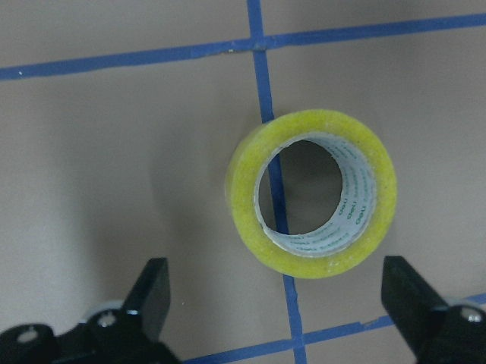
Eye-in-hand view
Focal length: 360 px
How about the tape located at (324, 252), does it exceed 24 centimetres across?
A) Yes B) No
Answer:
B)
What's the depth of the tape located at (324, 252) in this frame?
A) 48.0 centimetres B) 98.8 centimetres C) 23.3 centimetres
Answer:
C)
